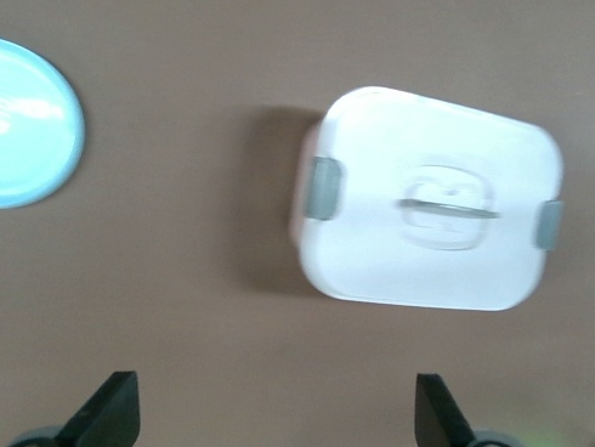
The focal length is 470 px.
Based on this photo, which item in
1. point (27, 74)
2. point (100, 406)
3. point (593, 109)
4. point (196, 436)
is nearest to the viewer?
point (100, 406)

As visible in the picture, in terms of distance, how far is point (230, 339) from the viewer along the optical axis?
653mm

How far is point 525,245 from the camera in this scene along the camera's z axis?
591 mm

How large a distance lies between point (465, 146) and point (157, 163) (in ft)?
1.230

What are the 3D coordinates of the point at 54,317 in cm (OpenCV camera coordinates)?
(-30.1, 11.6, 58.4)

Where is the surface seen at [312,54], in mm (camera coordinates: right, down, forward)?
(20, -227, 628)

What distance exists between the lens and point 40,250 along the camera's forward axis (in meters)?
0.568

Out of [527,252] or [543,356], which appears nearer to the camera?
[527,252]

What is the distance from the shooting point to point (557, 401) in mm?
852

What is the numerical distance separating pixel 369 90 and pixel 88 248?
38.6 centimetres

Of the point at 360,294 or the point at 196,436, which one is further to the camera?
the point at 196,436

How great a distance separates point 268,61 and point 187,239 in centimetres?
25.6

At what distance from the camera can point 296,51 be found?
2.041 ft

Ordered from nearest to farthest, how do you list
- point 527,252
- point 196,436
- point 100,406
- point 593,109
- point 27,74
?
point 100,406
point 27,74
point 527,252
point 196,436
point 593,109

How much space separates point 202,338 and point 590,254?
0.687m

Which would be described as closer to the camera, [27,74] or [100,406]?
[100,406]

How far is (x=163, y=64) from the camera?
578 mm

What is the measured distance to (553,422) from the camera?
0.856 m

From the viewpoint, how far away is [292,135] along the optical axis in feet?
2.087

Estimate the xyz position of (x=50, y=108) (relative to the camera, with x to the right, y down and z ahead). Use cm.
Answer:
(-28.3, -13.2, 54.1)

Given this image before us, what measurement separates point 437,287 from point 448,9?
40.8 cm

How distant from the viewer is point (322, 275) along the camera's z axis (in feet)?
1.682

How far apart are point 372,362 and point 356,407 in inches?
2.94
